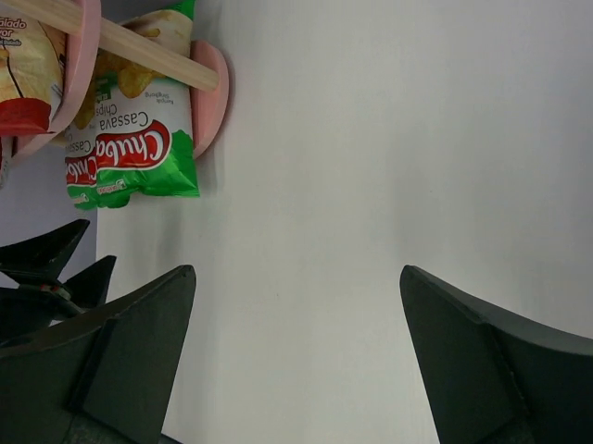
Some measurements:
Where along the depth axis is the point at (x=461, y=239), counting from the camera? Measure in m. Maybe 0.294 meters.
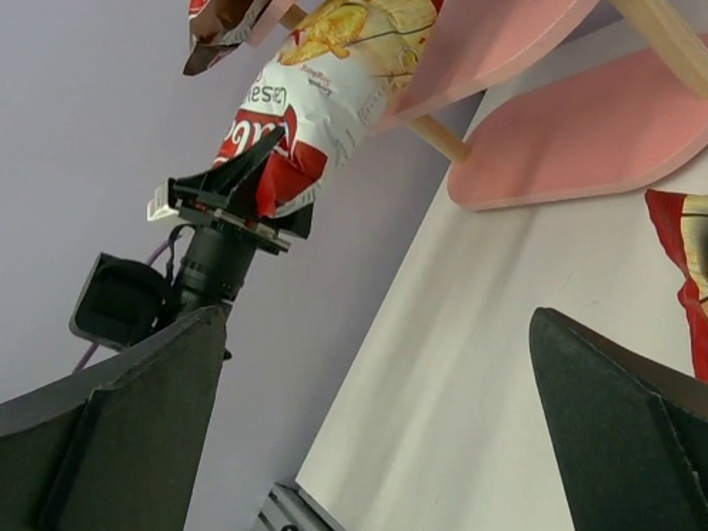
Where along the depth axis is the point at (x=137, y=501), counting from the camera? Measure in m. Maybe 0.101 meters.
